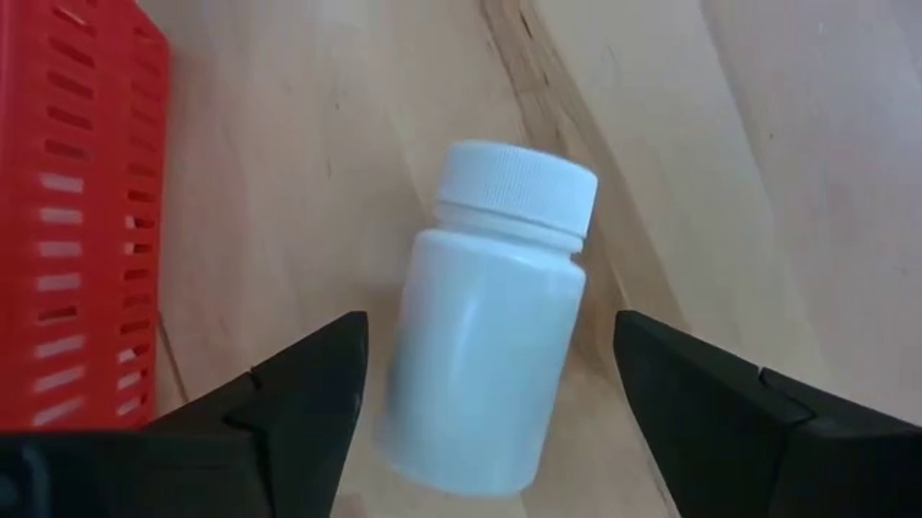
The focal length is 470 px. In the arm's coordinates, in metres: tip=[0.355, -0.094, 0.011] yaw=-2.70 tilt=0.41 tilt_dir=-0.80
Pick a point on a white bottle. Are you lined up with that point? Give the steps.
White bottle: pixel (494, 279)
Going straight down, the gripper lands at: (505, 335)
Gap right in the image ≈ -0.001 m
Gap up in the image ≈ 0.014 m
Image right, in the arm's axes = (cos(yaw), sin(yaw)) = (cos(-2.70), sin(-2.70)) = (-0.904, -0.427)
Image up, in the arm's axes = (-sin(yaw), cos(yaw)) = (0.427, -0.904)
Move = gap right × image right + gap up × image up = -0.001 × (-0.904, -0.427) + 0.014 × (0.427, -0.904) = (0.007, -0.012) m
Target = tip + move = (0.355, -0.094) + (0.007, -0.012) = (0.362, -0.106) m
Length of the move = √(0.007² + (-0.012)²) = 0.014 m
Lined up (within 0.02 m)? 0.014 < 0.02, so yes
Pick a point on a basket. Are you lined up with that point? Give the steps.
Basket: pixel (84, 51)
Going straight down, the gripper lands at: (505, 335)
Gap right in the image ≈ -0.090 m
Gap up in the image ≈ 0.064 m
Image right, in the arm's axes = (cos(yaw), sin(yaw)) = (cos(-2.70), sin(-2.70)) = (-0.904, -0.427)
Image up, in the arm's axes = (-sin(yaw), cos(yaw)) = (0.427, -0.904)
Move = gap right × image right + gap up × image up = -0.090 × (-0.904, -0.427) + 0.064 × (0.427, -0.904) = (0.109, -0.019) m
Target = tip + move = (0.355, -0.094) + (0.109, -0.019) = (0.464, -0.113) m
Length of the move = √(0.109² + (-0.019)²) = 0.111 m
Lined up (within 0.02 m)? 0.111 ≥ 0.02, so no
